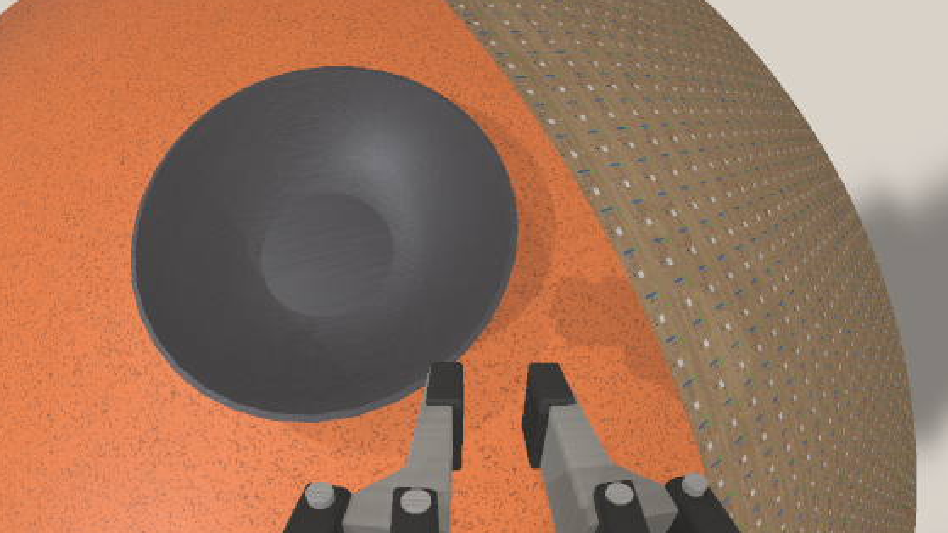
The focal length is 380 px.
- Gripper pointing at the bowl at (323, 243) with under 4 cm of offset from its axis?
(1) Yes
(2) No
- (2) No
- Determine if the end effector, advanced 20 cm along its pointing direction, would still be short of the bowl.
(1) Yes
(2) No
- (2) No
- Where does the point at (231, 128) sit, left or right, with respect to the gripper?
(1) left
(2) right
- (1) left
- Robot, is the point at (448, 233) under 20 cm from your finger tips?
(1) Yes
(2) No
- (1) Yes
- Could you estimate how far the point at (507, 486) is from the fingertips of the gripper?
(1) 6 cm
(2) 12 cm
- (2) 12 cm
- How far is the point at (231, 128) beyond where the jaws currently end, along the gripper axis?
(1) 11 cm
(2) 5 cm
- (1) 11 cm
